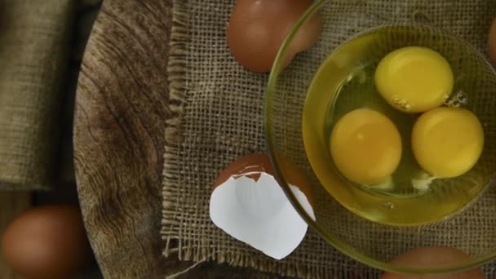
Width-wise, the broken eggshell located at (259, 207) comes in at 4.3 cm.
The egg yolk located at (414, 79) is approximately 3.5 cm in width.
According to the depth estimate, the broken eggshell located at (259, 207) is 41.7 cm from the camera.
